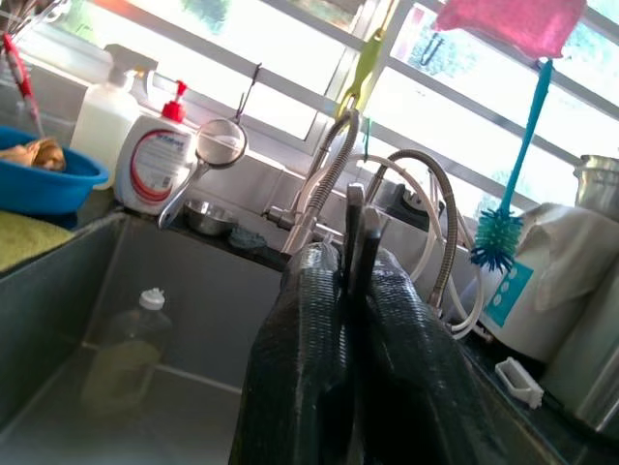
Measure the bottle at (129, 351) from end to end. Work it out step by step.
Actual size ≈ 17.0 cm
Endpoints: (104, 414), (155, 289)
Apparent size = √((155 - 104)² + (414 - 289)²) = 135 px
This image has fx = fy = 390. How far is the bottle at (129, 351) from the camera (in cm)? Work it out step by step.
Distance from the camera = focal length × actual size / apparent size = 390 × 17.0 / 135 = 49.1 cm
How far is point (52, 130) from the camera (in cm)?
54.3
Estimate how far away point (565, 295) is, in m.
0.549
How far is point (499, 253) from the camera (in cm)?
52.3
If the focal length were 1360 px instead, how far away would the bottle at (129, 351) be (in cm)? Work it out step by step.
Distance from the camera = focal length × actual size / apparent size = 1360 × 17.0 / 135 = 171.3 cm
